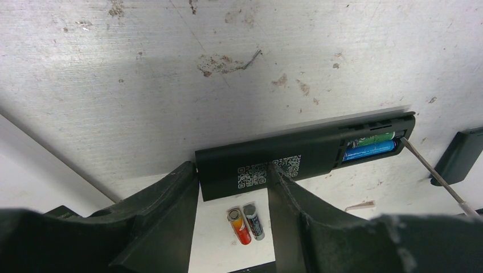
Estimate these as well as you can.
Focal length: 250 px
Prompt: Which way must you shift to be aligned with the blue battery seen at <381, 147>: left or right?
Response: right

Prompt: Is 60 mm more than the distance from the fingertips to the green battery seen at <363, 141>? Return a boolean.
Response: false

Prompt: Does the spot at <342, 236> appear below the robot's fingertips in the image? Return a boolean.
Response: true

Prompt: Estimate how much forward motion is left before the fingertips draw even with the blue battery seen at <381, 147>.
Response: 25 mm

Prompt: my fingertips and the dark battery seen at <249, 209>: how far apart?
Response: 58 mm

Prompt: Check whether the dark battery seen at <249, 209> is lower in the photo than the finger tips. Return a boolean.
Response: true

